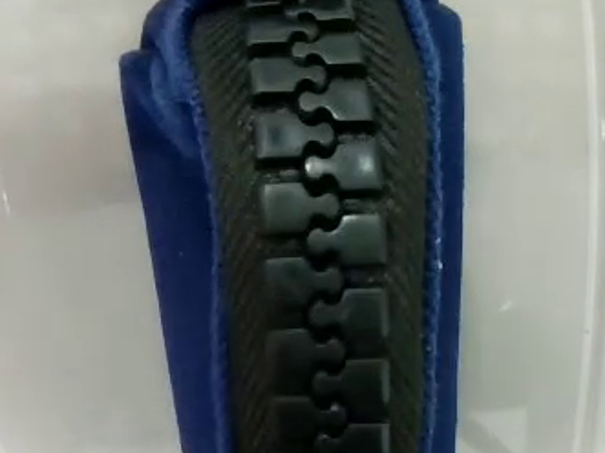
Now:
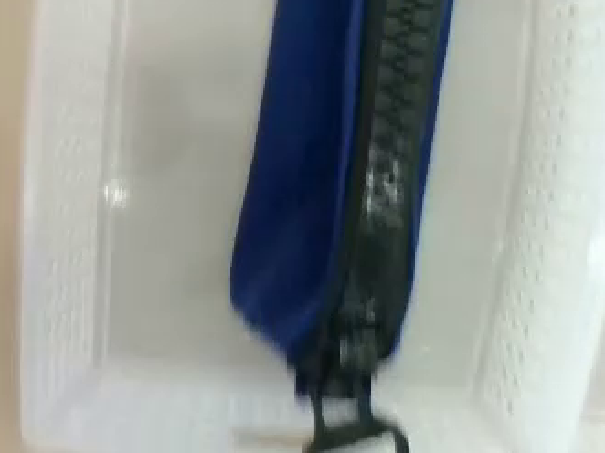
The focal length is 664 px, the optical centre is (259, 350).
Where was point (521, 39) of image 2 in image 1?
[593, 209]
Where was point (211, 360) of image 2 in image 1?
out of view
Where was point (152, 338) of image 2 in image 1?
out of view
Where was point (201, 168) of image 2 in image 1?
out of view
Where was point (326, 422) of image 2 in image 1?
out of view
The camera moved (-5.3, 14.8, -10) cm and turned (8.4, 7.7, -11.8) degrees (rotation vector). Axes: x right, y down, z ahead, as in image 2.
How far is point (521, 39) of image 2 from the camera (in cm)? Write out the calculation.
Match in image 1: (593, 209)
Lens distortion: too large to triangulate
Depth ≈ 26.8 cm
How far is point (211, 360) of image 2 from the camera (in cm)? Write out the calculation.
Match in image 1: out of view, so can't triangulate
Depth ≈ 31.0 cm
